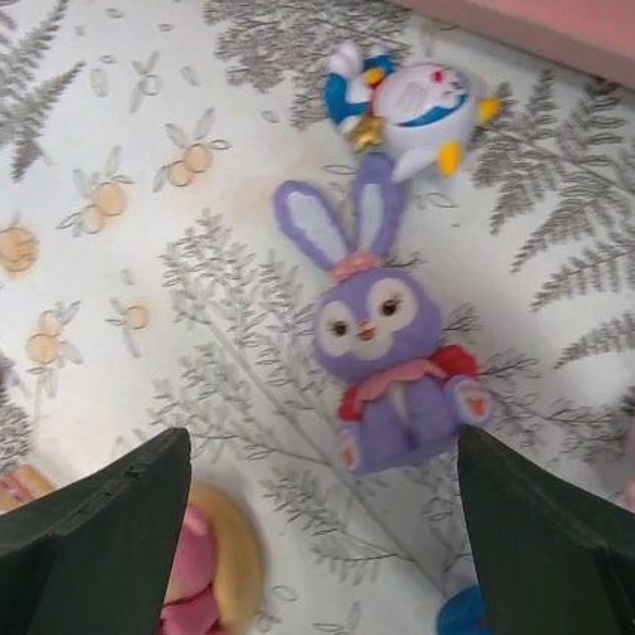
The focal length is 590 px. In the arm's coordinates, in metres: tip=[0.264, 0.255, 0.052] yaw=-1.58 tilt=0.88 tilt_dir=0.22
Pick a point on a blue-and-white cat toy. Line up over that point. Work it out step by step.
Blue-and-white cat toy: at (423, 111)
Spot straight below the gripper: (335, 434)
Offset right in the picture ≈ 0.024 m
Offset up in the picture ≈ 0.084 m
Picture right, in the arm's axes = (cos(yaw), sin(yaw)) = (cos(-1.58), sin(-1.58)) = (-0.009, -1.000)
Picture up, in the arm's axes = (-sin(yaw), cos(yaw)) = (1.000, -0.009)
Move = offset right * picture right + offset up * picture up = 0.024 * (-0.009, -1.000) + 0.084 * (1.000, -0.009) = (0.084, -0.025) m
Target = tip + move = (0.264, 0.255) + (0.084, -0.025) = (0.348, 0.230) m
Distance to move = sqrt(0.084^2 + (-0.025)^2) = 0.088 m
Lined up already (within 0.02 m)? 0.088 >= 0.02, so no
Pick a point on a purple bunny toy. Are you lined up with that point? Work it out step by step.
Purple bunny toy: at (413, 389)
Spot straight below the gripper: (335, 434)
Offset right in the picture ≈ 0.022 m
Offset up in the picture ≈ 0.012 m
Picture right, in the arm's axes = (cos(yaw), sin(yaw)) = (cos(-1.58), sin(-1.58)) = (-0.009, -1.000)
Picture up, in the arm's axes = (-sin(yaw), cos(yaw)) = (1.000, -0.009)
Move = offset right * picture right + offset up * picture up = 0.022 * (-0.009, -1.000) + 0.012 * (1.000, -0.009) = (0.012, -0.022) m
Target = tip + move = (0.264, 0.255) + (0.012, -0.022) = (0.276, 0.233) m
Distance to move = sqrt(0.012^2 + (-0.022)^2) = 0.025 m
Lined up (within 0.02 m)? 0.025 >= 0.02, so no
